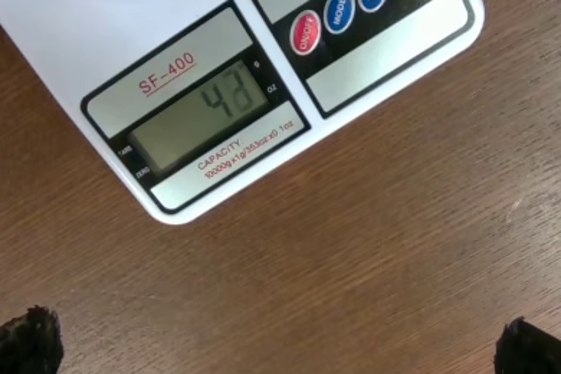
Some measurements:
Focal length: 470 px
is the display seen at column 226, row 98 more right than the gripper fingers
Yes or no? no
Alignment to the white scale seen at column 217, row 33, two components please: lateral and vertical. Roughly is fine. 2 centimeters to the left; 4 centimeters up
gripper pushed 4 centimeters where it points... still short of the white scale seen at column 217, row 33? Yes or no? yes
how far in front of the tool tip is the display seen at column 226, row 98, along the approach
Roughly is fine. about 10 centimeters
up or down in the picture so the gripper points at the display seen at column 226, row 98 up
